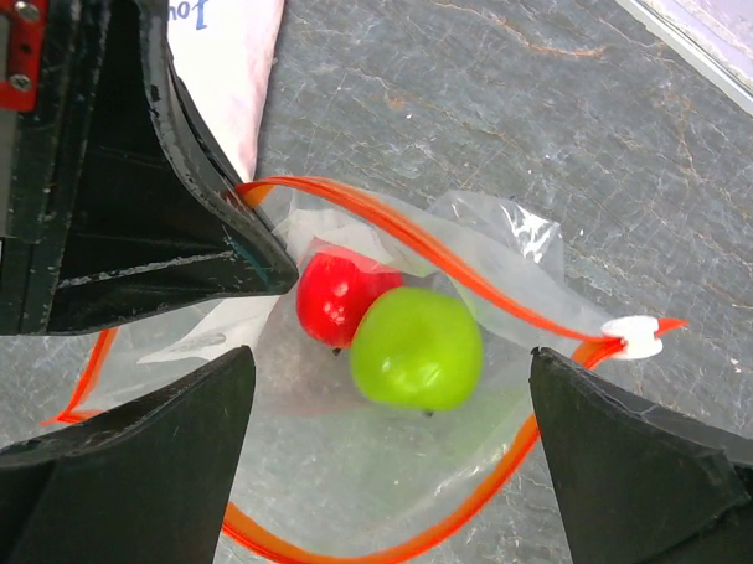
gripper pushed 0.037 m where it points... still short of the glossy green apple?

Yes

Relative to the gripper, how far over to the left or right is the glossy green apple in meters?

0.014 m right, more or less.

